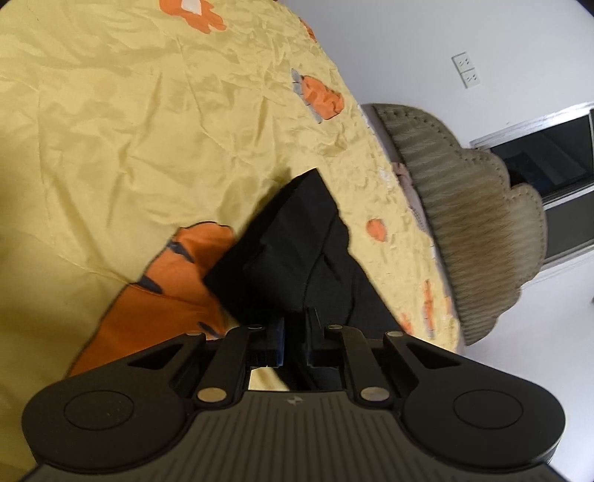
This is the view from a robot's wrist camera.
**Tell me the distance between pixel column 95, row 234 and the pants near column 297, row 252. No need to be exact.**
about 13 cm

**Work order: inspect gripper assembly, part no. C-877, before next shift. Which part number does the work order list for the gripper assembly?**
C-877

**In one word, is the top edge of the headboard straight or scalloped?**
Scalloped

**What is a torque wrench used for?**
It is used to tighten a bolt or nut to a specific torque.

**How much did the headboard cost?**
The photo can't tell.

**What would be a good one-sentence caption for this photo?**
A robot gripper hovers over dark folded fabric on a yellow bedspread with orange designs.

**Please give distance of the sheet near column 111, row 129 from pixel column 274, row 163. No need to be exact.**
about 16 cm

